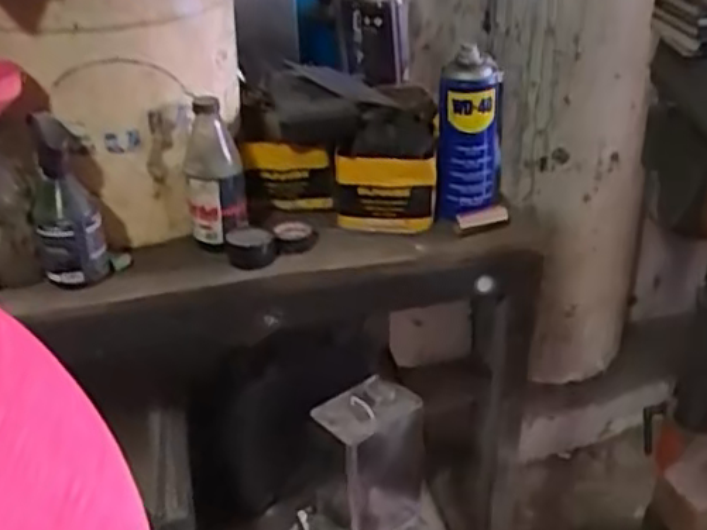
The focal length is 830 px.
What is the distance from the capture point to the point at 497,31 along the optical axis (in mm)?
1894

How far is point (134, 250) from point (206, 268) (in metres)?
0.088

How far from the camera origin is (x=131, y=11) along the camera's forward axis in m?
0.813

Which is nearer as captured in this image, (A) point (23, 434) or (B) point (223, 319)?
(A) point (23, 434)

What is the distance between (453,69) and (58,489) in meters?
0.738

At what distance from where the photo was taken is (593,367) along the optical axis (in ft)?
7.149

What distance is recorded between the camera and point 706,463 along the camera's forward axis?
1.240 metres

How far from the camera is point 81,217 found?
851 millimetres

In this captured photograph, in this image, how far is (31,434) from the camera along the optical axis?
0.227 metres

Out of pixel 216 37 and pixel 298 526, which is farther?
pixel 298 526

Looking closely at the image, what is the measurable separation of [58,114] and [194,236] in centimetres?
18.6

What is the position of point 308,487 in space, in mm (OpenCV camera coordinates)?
(-74, 367, 1372)

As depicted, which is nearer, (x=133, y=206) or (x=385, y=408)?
(x=133, y=206)

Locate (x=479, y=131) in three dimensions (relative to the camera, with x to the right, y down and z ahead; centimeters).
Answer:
(14.1, -15.0, 92.5)

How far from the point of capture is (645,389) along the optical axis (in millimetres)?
2239

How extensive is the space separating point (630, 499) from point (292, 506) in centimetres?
83.0

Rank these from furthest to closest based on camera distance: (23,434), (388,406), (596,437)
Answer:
(596,437) → (388,406) → (23,434)

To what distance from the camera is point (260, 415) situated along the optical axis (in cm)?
131.8

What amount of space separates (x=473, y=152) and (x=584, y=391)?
155.7cm

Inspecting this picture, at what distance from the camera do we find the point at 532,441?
2099 mm

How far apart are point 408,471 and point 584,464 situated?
0.764m

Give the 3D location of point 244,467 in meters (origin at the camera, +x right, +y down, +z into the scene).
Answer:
(-0.180, 0.335, 1.382)

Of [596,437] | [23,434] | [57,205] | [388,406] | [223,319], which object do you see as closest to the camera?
[23,434]
